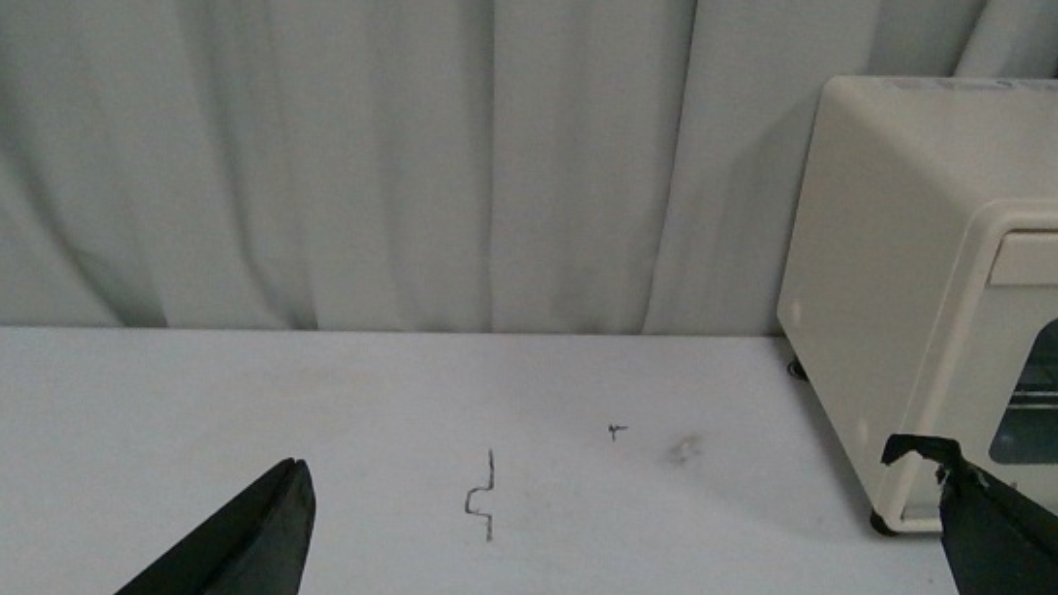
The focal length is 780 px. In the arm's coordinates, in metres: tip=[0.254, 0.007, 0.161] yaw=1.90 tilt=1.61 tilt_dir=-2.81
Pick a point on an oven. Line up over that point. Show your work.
Oven: at (979, 311)
Spot straight below the gripper: below the image
Offset right in the image ≈ 0.178 m
Offset up in the image ≈ 0.205 m
Image right, in the arm's axes = (cos(yaw), sin(yaw)) = (cos(1.90), sin(1.90)) = (-0.323, 0.946)
Image up, in the arm's axes = (-sin(yaw), cos(yaw)) = (-0.946, -0.323)
Move = offset right × image right + offset up × image up = 0.178 × (-0.323, 0.946) + 0.205 × (-0.946, -0.323) = (-0.251, 0.102) m
Target = tip + move = (0.254, 0.007) + (-0.251, 0.102) = (0.003, 0.109) m
Distance to move = √((-0.251)² + 0.102²) = 0.271 m
Lined up before the move (within 0.02 m)? 0.271 ≥ 0.02, so no
